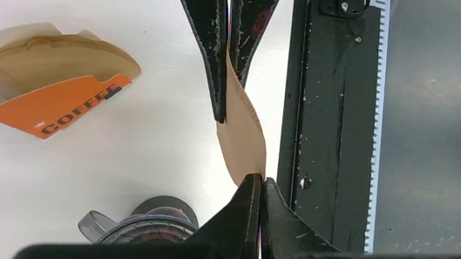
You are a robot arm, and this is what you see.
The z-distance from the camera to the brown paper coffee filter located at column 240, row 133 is 15.0 centimetres.
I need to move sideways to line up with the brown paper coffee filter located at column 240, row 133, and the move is 0.9 centimetres left.
